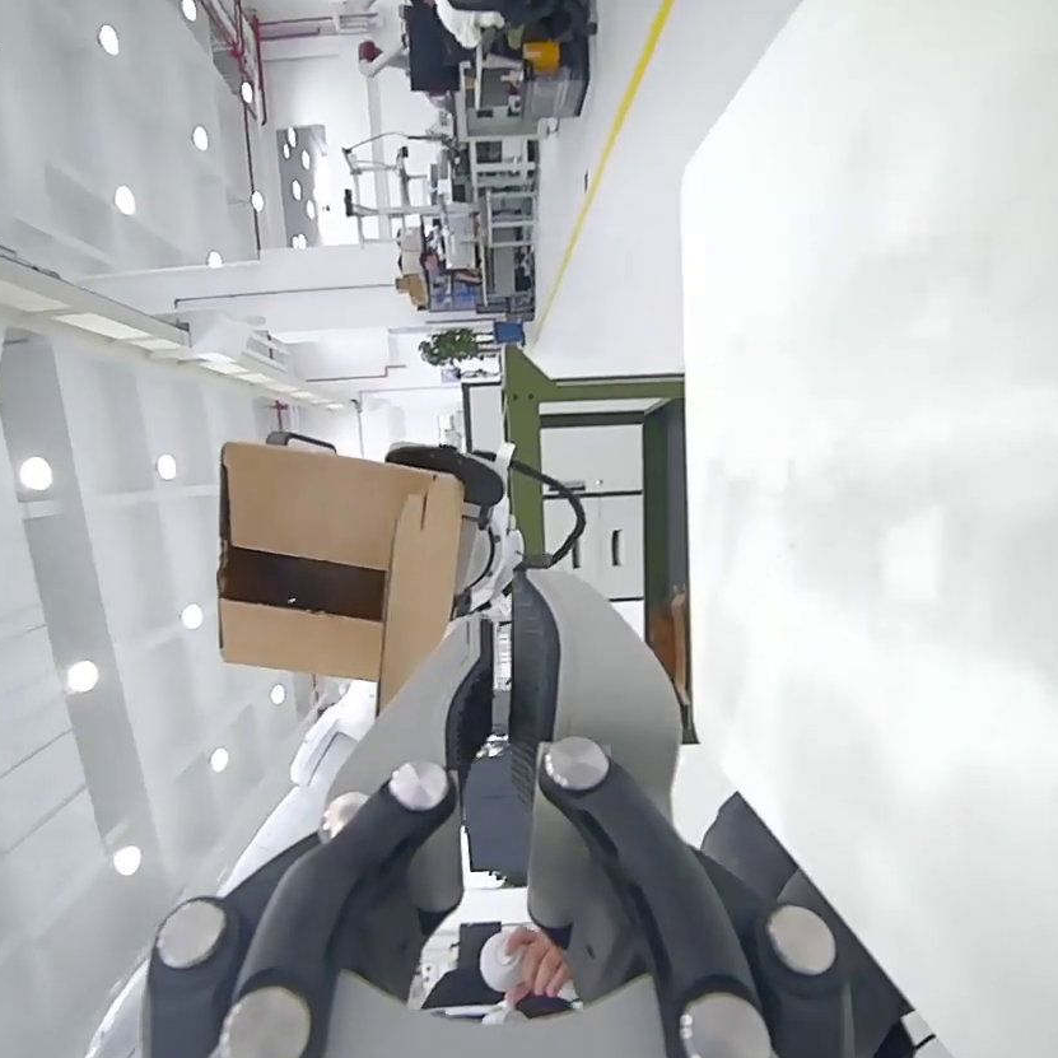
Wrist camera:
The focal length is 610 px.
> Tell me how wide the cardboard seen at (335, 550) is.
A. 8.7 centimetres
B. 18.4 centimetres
A
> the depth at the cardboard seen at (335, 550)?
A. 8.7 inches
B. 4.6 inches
A
